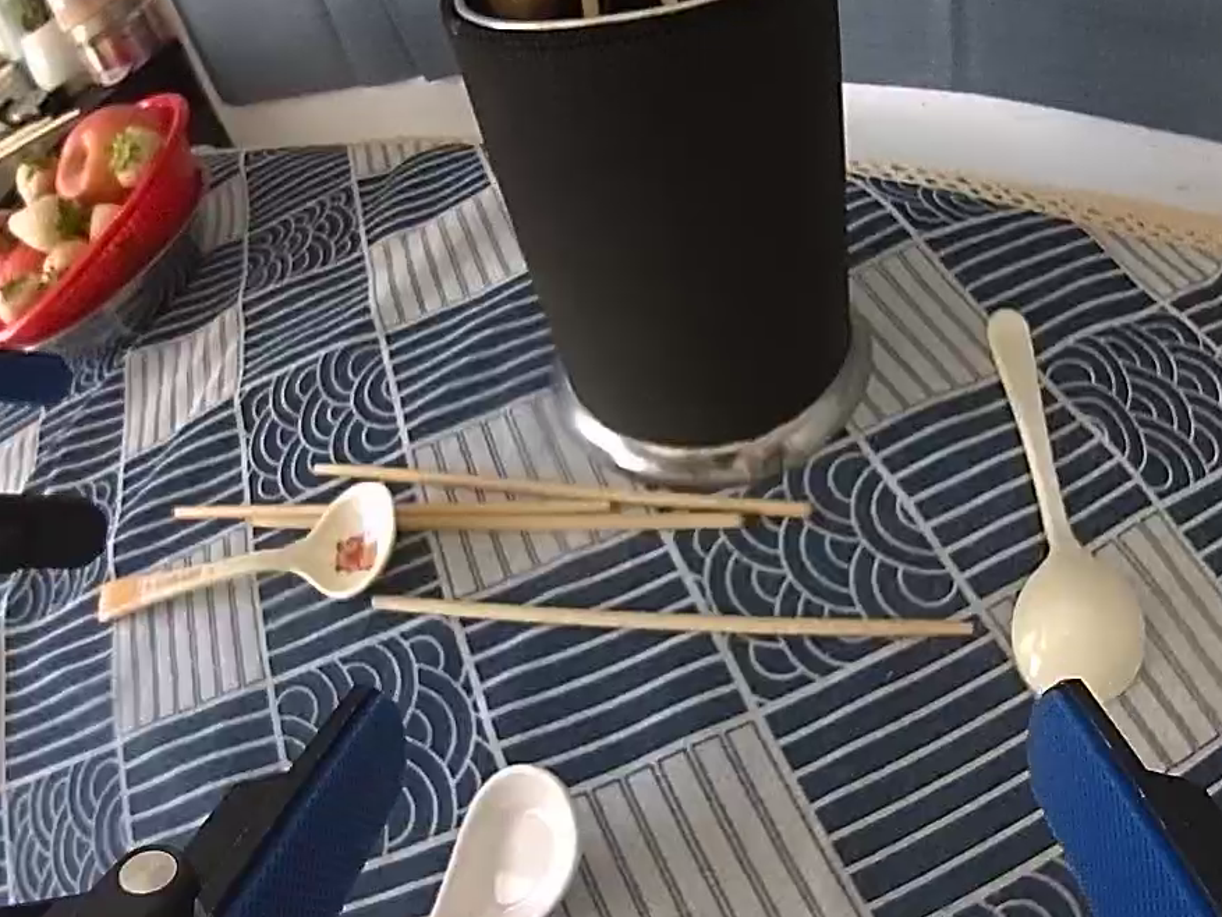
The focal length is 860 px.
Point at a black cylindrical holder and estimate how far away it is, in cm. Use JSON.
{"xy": [665, 149], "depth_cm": 19.8}
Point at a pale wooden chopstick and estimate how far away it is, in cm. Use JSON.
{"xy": [425, 608], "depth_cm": 27.0}
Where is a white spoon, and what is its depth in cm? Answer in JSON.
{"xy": [510, 866], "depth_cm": 20.3}
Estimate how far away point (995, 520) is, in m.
0.27
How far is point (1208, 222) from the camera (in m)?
0.34
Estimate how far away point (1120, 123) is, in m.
0.38
